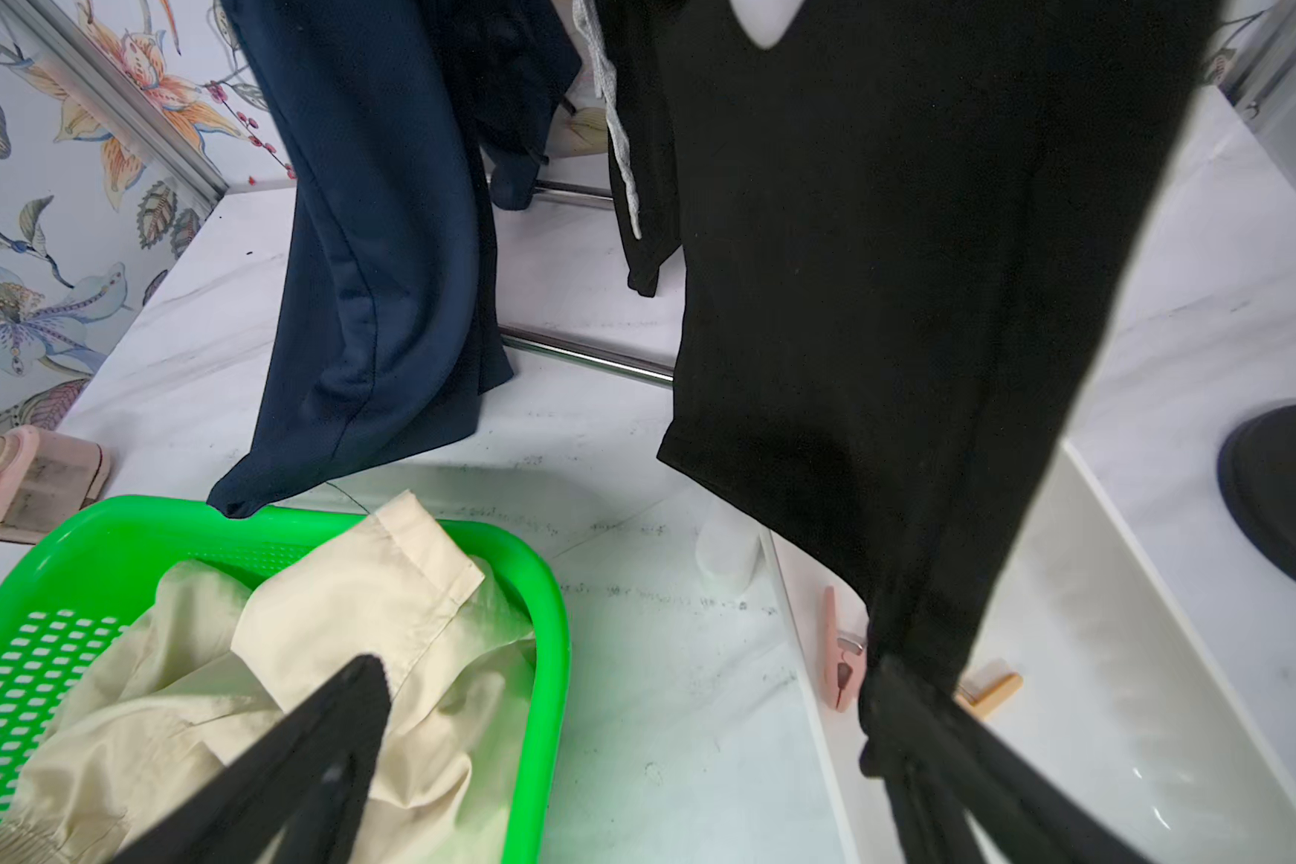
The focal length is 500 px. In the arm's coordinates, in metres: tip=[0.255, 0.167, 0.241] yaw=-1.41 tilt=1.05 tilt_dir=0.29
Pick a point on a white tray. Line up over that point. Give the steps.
White tray: pixel (1086, 672)
Spot straight below the gripper: (712, 727)
Gap right in the picture ≈ 0.193 m
Gap up in the picture ≈ 0.023 m
Picture right, in the arm's axes = (cos(yaw), sin(yaw)) = (cos(-1.41), sin(-1.41)) = (0.160, -0.987)
Picture up, in the arm's axes = (-sin(yaw), cos(yaw)) = (0.987, 0.160)
Move = gap right × picture right + gap up × picture up = 0.193 × (0.160, -0.987) + 0.023 × (0.987, 0.160) = (0.054, -0.187) m
Target = tip + move = (0.255, 0.167) + (0.054, -0.187) = (0.309, -0.020) m
Distance to move = √(0.054² + (-0.187)²) = 0.195 m
Lined up already (within 0.02 m)? 0.195 ≥ 0.02, so no
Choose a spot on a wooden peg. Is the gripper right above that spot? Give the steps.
Wooden peg: pixel (990, 694)
Spot straight below the gripper: (712, 727)
Gap right in the picture ≈ 0.143 m
Gap up in the picture ≈ 0.014 m
Picture right, in the arm's axes = (cos(yaw), sin(yaw)) = (cos(-1.41), sin(-1.41)) = (0.160, -0.987)
Picture up, in the arm's axes = (-sin(yaw), cos(yaw)) = (0.987, 0.160)
Move = gap right × picture right + gap up × picture up = 0.143 × (0.160, -0.987) + 0.014 × (0.987, 0.160) = (0.037, -0.139) m
Target = tip + move = (0.255, 0.167) + (0.037, -0.139) = (0.292, 0.028) m
Distance to move = √(0.037² + (-0.139)²) = 0.144 m
Lined up (within 0.02 m)? 0.144 ≥ 0.02, so no
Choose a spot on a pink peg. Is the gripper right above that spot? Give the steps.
Pink peg: pixel (841, 653)
Spot straight below the gripper: (712, 727)
Gap right in the picture ≈ 0.074 m
Gap up in the picture ≈ 0.033 m
Picture right, in the arm's axes = (cos(yaw), sin(yaw)) = (cos(-1.41), sin(-1.41)) = (0.160, -0.987)
Picture up, in the arm's axes = (-sin(yaw), cos(yaw)) = (0.987, 0.160)
Move = gap right × picture right + gap up × picture up = 0.074 × (0.160, -0.987) + 0.033 × (0.987, 0.160) = (0.044, -0.068) m
Target = tip + move = (0.255, 0.167) + (0.044, -0.068) = (0.299, 0.099) m
Distance to move = √(0.044² + (-0.068)²) = 0.081 m
Lined up (within 0.02 m)? 0.081 ≥ 0.02, so no
